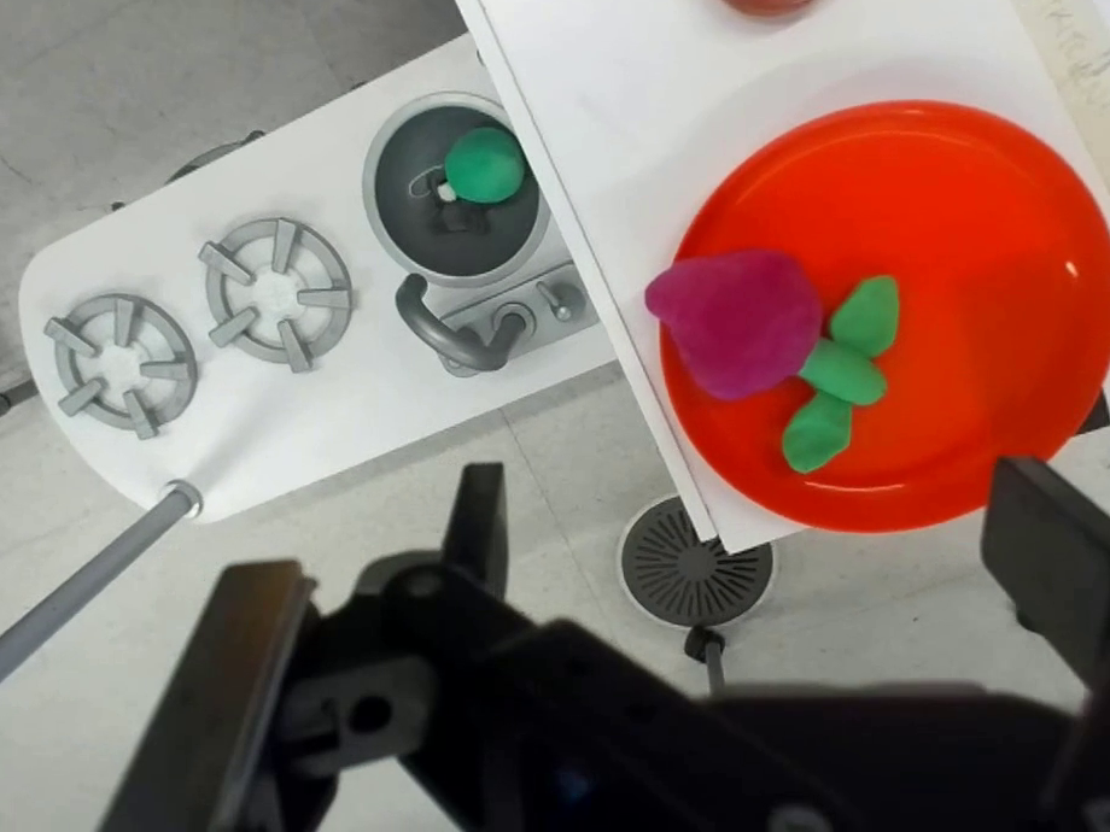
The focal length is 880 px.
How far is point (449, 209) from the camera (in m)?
0.797
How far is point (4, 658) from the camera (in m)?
0.623
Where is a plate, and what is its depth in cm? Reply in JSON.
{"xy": [977, 217], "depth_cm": 36.4}
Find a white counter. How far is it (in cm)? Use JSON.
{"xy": [373, 386], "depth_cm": 82.6}
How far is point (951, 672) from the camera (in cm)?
135.2
